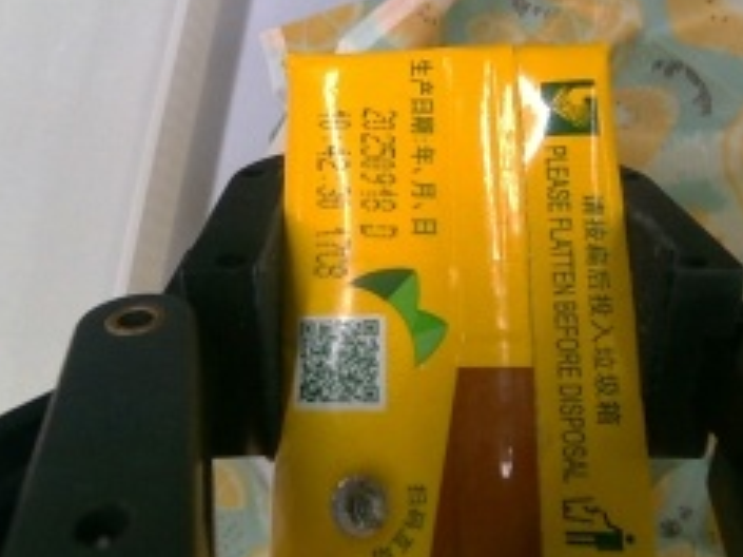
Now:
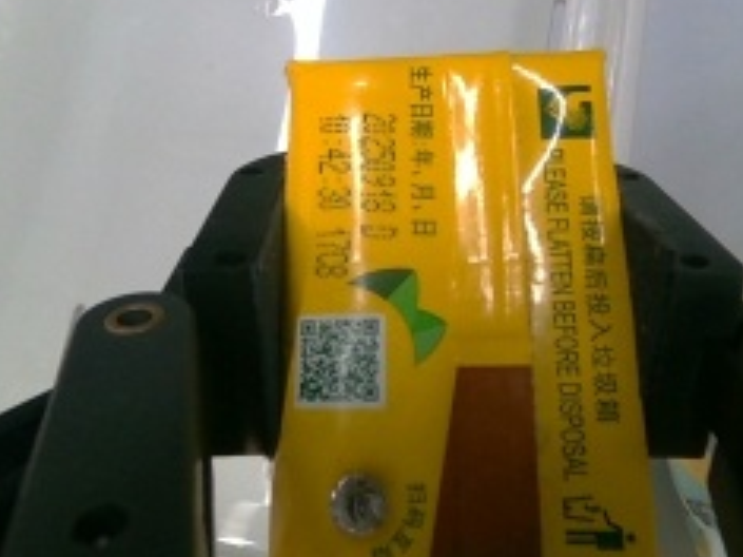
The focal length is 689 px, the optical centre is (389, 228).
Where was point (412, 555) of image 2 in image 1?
moved
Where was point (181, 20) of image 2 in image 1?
out of view
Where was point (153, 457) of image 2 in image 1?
on the gripper
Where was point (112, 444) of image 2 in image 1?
on the gripper
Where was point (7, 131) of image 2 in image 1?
out of view
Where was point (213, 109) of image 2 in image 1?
out of view
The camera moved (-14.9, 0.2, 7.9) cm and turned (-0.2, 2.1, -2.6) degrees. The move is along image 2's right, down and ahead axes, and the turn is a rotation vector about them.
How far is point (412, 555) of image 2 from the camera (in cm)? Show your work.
Same point in image 1: it moved, so can't triangulate
Estimated depth ≈ 7.9 cm
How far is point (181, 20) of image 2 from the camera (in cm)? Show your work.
Same point in image 1: out of view, so can't triangulate
Estimated depth ≈ 20.9 cm
